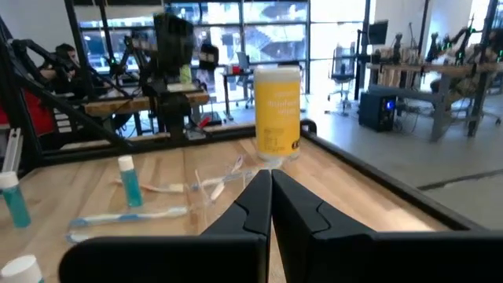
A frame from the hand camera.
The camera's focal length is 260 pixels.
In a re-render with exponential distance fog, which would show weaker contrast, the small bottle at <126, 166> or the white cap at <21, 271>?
the small bottle
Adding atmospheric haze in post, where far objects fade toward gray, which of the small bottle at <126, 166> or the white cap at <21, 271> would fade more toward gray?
the small bottle
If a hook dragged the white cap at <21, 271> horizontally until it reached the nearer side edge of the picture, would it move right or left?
left
